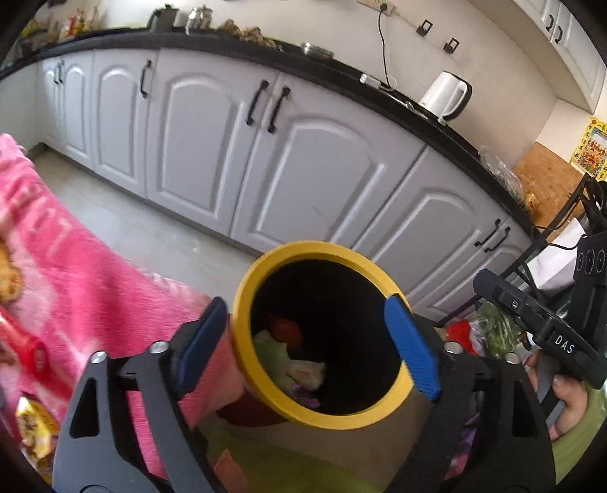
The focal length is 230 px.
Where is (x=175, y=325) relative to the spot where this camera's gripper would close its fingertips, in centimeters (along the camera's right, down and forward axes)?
(-10.3, 3.2, 2.8)

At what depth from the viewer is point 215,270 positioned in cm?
84.2

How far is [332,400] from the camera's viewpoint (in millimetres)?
344

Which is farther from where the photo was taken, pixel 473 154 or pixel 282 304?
pixel 473 154

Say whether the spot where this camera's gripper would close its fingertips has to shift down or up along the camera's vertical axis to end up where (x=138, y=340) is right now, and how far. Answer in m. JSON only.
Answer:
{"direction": "down", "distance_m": 0.042}

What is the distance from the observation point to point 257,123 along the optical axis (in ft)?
1.772

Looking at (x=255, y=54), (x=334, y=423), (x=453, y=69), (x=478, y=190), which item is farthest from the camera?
(x=453, y=69)

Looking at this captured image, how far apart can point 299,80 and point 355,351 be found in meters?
0.596

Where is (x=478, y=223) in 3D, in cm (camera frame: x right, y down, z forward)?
(54.9, -5.5, 58.1)

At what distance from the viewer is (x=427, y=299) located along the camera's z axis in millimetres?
847

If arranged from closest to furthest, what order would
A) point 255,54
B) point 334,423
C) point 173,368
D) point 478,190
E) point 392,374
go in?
point 173,368 → point 334,423 → point 392,374 → point 255,54 → point 478,190

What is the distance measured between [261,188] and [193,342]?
632 mm

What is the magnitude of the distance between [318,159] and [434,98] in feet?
1.961

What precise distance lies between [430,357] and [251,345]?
19.7 cm

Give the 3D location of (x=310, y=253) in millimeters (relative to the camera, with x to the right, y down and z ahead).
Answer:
(10, 18, 353)

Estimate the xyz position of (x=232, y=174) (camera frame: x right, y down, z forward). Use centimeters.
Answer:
(-21.3, -20.0, 65.9)

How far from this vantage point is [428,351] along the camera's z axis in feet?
0.250

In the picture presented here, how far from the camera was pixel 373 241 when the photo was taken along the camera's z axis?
718mm

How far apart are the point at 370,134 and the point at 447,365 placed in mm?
544

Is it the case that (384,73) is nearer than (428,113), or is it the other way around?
(428,113)

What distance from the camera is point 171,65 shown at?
0.439 m

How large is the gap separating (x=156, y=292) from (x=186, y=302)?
0.095 feet

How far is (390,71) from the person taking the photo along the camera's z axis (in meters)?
0.779

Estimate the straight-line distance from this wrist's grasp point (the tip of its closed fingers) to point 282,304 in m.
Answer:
0.328

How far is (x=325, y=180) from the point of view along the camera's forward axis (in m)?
0.616

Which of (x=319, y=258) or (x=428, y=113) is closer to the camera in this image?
(x=319, y=258)

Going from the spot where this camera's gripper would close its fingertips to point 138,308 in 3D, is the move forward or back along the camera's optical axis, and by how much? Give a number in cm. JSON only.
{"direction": "forward", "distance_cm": 2.1}
